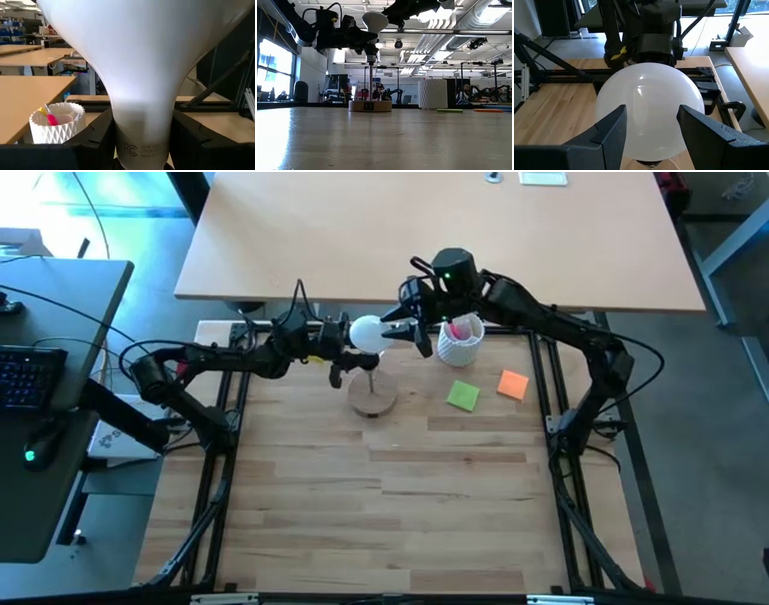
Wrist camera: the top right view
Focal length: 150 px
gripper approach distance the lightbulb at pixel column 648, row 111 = 2.3 centimeters.
